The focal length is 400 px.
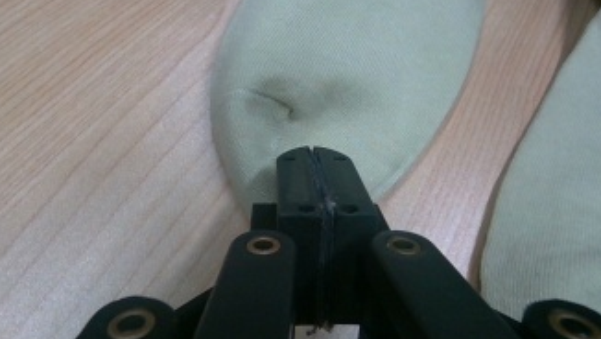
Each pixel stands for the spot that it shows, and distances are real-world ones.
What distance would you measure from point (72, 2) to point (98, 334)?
0.123 meters

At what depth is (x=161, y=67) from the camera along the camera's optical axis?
4.95 inches

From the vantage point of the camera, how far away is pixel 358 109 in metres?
0.111

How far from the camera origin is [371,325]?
0.074m

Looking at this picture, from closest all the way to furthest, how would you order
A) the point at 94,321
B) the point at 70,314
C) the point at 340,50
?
the point at 94,321 < the point at 70,314 < the point at 340,50

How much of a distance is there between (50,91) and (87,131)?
0.063 ft

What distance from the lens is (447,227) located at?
0.118 meters

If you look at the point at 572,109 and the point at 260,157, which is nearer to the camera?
the point at 260,157

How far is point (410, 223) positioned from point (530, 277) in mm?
32

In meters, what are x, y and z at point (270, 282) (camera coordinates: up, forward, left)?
(-0.017, 0.061, 0.005)

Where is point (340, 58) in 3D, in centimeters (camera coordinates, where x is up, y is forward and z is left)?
(3.2, 11.4, -1.1)

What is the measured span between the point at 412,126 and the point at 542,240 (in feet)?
0.152

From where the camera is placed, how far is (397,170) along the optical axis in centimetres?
12.2

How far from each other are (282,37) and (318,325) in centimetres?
7.7

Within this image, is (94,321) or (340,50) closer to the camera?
(94,321)

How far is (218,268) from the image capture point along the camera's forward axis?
0.339 ft

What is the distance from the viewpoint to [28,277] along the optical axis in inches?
3.75

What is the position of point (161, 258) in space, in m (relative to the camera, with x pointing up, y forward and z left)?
(-0.023, 0.102, 0.036)

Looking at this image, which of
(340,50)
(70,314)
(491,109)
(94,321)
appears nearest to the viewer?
(94,321)

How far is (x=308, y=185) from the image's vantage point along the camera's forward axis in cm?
8.5

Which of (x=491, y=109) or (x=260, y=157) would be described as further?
(x=491, y=109)

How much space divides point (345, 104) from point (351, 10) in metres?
0.035

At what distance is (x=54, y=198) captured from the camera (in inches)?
4.10
